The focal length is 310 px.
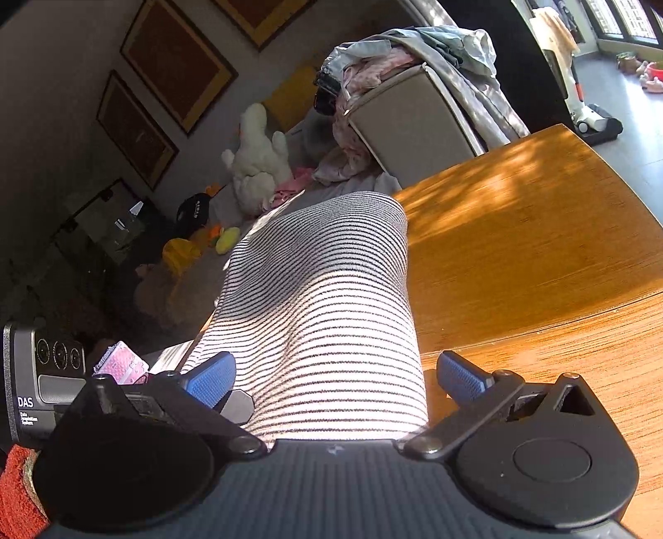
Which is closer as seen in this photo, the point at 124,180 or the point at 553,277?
the point at 553,277

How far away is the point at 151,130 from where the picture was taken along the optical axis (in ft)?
6.547

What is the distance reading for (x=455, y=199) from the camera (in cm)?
28.2

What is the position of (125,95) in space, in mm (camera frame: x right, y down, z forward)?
(-1768, -1565, 1799)

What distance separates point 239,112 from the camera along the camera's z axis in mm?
1664

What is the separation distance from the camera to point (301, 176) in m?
1.398

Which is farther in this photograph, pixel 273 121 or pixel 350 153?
pixel 273 121

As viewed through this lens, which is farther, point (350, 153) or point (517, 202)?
point (350, 153)

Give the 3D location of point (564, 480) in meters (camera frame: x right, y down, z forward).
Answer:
(0.043, 0.037, 0.037)

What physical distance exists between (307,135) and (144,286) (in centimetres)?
180.1

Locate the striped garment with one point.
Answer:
[327,315]

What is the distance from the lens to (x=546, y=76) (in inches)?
29.29

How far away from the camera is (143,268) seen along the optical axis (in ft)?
7.518

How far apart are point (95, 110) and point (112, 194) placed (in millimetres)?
934

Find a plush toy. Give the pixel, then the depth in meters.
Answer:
(257,158), 1.469 meters

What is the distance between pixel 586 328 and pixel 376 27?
154.8cm

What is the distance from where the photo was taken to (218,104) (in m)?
1.667

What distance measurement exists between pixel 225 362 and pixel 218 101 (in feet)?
6.784

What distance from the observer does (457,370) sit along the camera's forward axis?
0.108 meters
